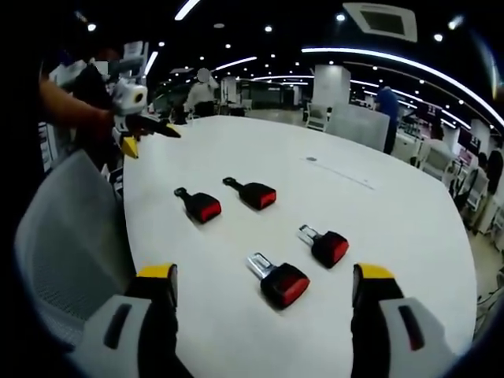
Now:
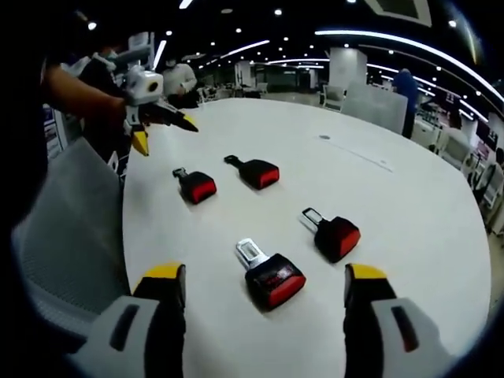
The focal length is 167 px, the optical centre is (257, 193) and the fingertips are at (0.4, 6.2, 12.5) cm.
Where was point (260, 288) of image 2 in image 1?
[275, 291]
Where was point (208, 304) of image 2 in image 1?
[228, 309]
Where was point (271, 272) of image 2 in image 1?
[281, 277]
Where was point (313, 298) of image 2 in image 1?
[316, 298]
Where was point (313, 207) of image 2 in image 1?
[308, 224]
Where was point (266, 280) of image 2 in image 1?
[279, 284]
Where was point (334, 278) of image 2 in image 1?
[331, 281]
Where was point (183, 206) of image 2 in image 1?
[191, 225]
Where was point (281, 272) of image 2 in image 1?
[290, 277]
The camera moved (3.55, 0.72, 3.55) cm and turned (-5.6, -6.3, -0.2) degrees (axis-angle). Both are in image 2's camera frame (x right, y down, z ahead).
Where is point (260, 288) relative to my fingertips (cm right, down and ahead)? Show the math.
In image 1: (275, 291)
Lens distortion: too large to triangulate
Estimated depth ≈ 13.2 cm
Right of the camera ≈ 0.3 cm
Down from the camera ≈ 8.6 cm
Offset = (right, down, depth) - fingertips = (0.3, 8.6, 13.2) - (0.4, 6.2, 12.5) = (-0.1, 2.4, 0.7) cm
Is that point where the fingertips would close? no
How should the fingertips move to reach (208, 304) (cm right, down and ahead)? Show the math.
In image 1: (228, 309)
Lens distortion: too large to triangulate
Estimated depth ≈ 14.1 cm
Right of the camera ≈ -5.1 cm
Down from the camera ≈ 11.7 cm
Offset = (right, down, depth) - fingertips = (-5.1, 11.7, 14.1) - (0.4, 6.2, 12.5) = (-5.5, 5.5, 1.6) cm
Is that point where the fingertips would close? no
